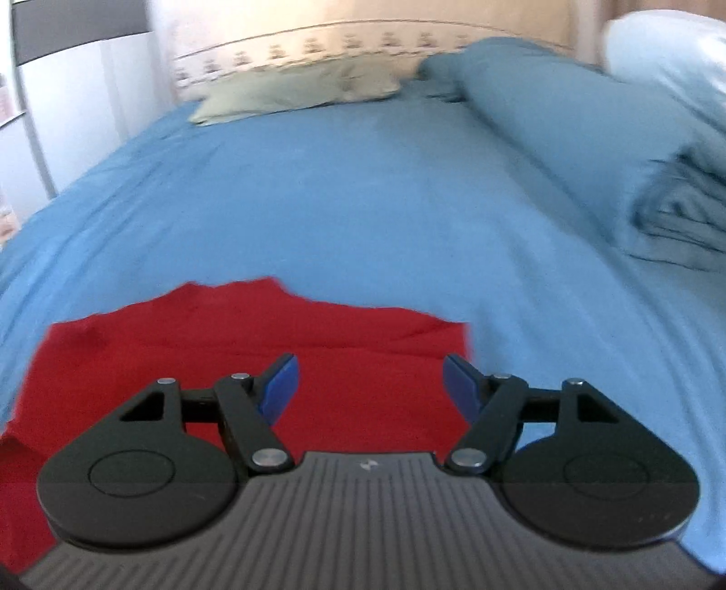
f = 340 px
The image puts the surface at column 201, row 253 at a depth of 35 centimetres.
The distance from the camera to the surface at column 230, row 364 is 23 centimetres.
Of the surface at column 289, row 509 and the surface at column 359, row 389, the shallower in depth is the surface at column 289, row 509.
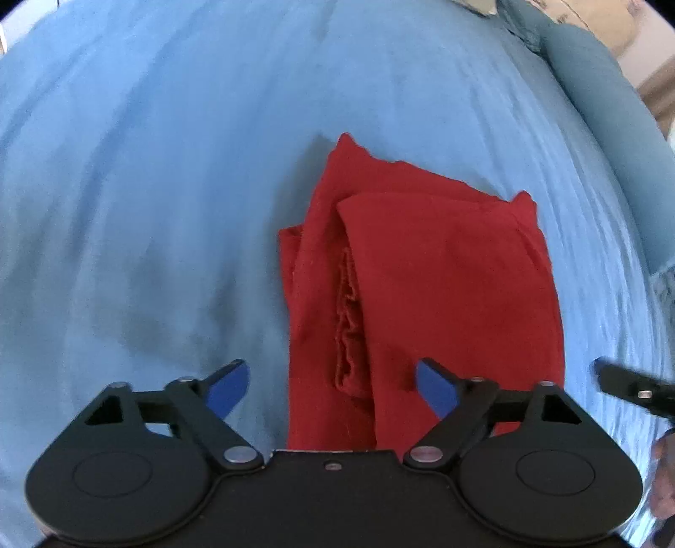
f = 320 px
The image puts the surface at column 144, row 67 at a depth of 18 centimetres.
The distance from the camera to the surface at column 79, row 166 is 15 centimetres.
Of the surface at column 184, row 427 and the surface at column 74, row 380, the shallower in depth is the surface at column 184, row 427.
